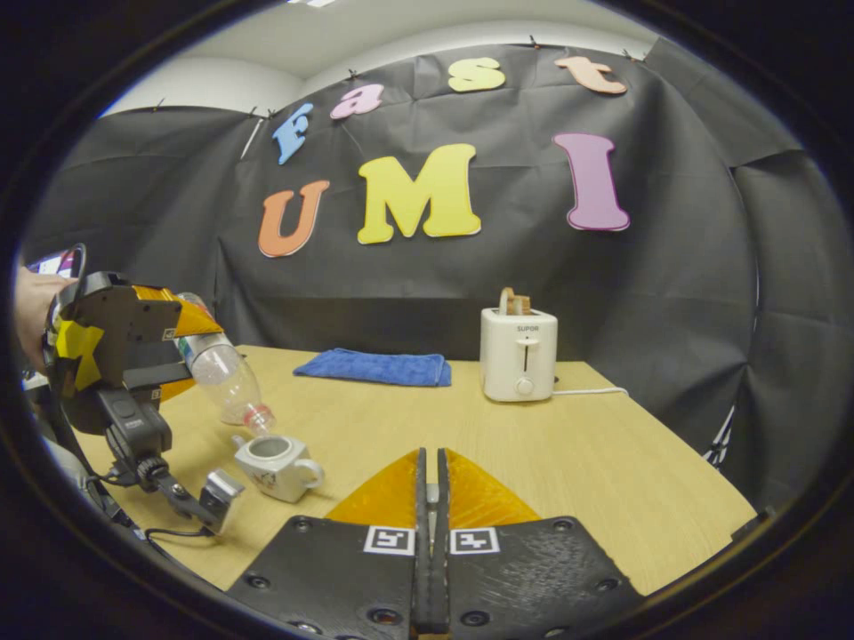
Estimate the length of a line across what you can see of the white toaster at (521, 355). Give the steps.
True size ~ 13.0 cm
Edge pixels: (480, 354), (555, 356)
Apparent size = sqrt((555 - 480)**2 + (356 - 354)**2) = 75 px
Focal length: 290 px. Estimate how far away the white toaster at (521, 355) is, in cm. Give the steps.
Distance from the camera = focal length * true size / apparent size = 290 * 13.0 / 75 = 50.3 cm
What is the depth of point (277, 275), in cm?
94.1
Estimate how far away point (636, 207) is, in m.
0.489
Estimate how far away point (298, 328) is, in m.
0.949
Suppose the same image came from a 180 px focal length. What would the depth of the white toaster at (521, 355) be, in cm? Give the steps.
Distance from the camera = focal length * true size / apparent size = 180 * 13.0 / 75 = 31.2 cm
